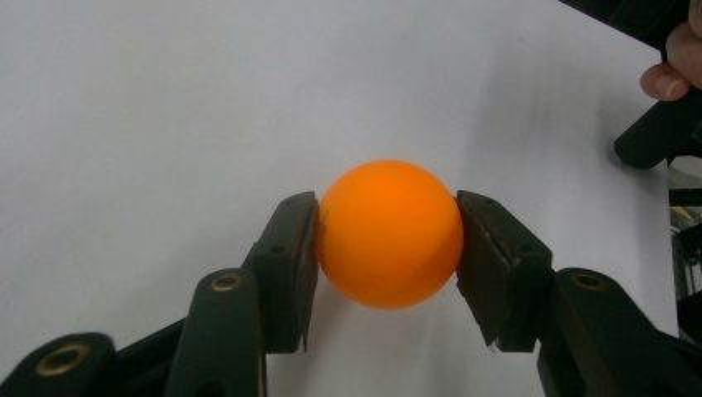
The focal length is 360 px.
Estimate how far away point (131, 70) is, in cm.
16.3
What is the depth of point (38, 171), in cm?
12.9
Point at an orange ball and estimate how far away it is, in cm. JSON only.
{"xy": [391, 227], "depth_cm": 7.3}
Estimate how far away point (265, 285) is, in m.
0.065
